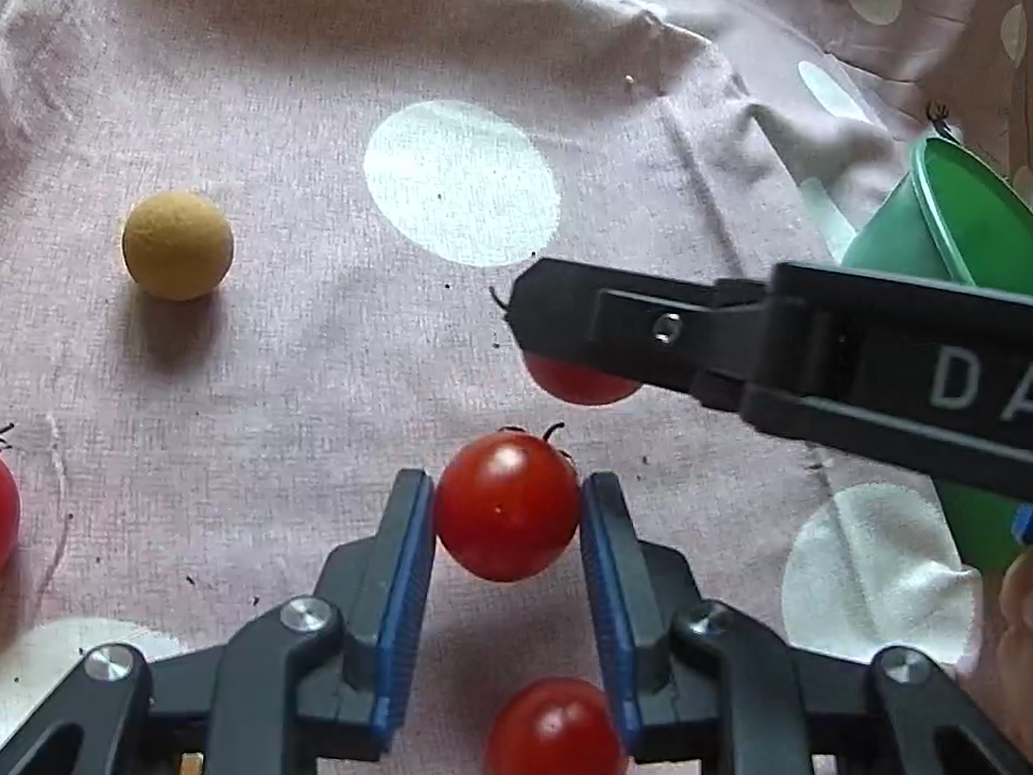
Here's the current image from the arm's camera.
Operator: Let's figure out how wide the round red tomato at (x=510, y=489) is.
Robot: 2.7 cm
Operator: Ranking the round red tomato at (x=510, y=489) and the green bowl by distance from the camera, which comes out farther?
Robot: the green bowl
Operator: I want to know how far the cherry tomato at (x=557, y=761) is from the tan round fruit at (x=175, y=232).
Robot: 13.5 cm
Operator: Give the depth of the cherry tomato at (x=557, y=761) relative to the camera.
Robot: 10.3 cm
